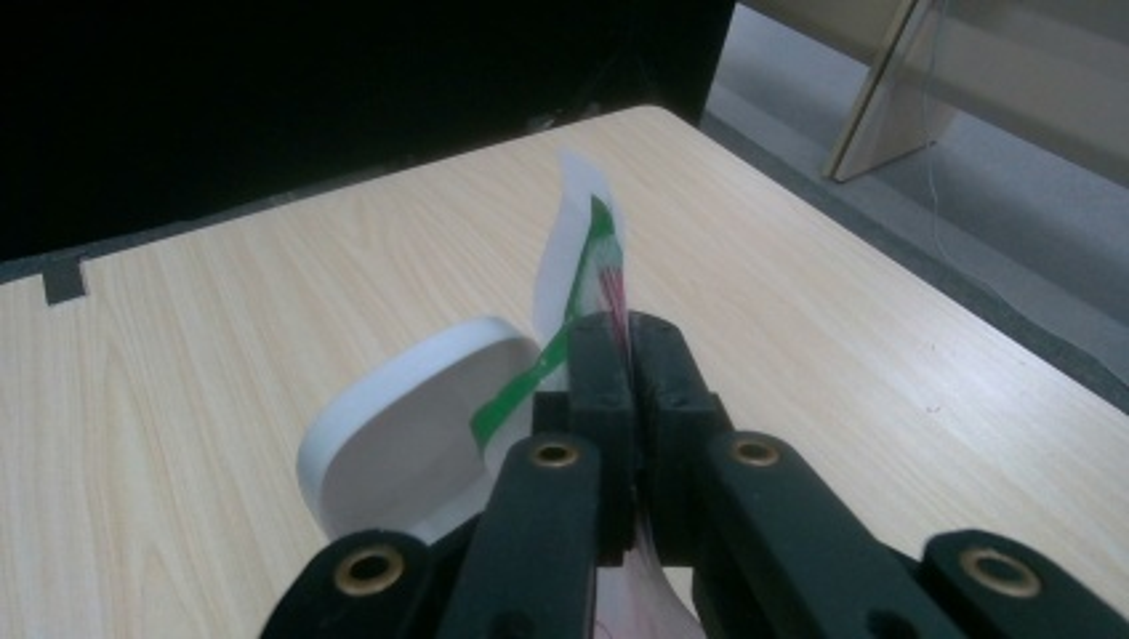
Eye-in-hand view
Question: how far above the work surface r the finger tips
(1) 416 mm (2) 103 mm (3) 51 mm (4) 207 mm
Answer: (4) 207 mm

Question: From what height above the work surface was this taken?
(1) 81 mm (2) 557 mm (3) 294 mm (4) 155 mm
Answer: (3) 294 mm

